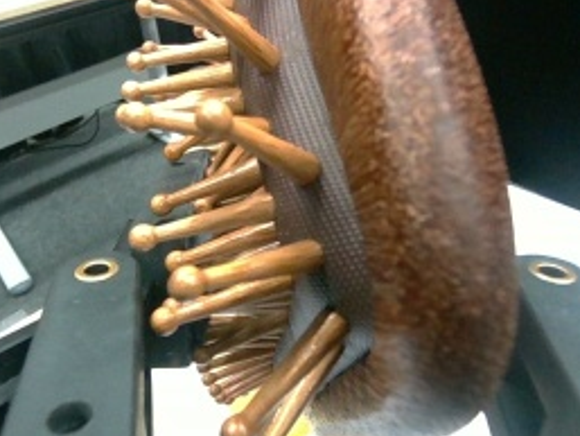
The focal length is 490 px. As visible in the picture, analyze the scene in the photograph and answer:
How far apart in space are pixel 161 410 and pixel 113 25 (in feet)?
5.80

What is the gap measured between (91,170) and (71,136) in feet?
1.06

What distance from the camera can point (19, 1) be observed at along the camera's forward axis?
0.99 meters

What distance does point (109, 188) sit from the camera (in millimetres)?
1726

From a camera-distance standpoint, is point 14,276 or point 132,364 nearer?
point 132,364

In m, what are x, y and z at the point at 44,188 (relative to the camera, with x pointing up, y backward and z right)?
(0.107, -1.738, -0.901)

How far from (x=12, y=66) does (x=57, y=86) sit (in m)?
0.29

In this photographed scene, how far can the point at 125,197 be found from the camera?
1675 millimetres

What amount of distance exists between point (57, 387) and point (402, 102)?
5.3 centimetres

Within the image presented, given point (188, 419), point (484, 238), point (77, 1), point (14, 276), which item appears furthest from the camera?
point (14, 276)

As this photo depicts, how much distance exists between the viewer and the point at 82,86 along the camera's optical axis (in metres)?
1.59

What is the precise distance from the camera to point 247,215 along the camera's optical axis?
8.6cm

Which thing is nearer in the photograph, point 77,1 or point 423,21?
point 423,21

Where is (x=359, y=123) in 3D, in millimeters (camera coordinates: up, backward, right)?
(12, -61, 8)

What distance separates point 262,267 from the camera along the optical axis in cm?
7.7

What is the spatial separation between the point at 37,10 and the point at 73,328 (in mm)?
1050

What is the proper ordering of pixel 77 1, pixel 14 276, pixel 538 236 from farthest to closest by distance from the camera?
1. pixel 14 276
2. pixel 77 1
3. pixel 538 236

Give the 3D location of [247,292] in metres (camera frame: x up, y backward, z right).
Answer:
(-0.012, -0.079, -0.007)

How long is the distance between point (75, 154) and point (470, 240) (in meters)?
2.07

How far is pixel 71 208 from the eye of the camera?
5.371 feet

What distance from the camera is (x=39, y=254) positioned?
4.782 feet

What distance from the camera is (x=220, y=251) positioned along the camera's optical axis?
0.283ft
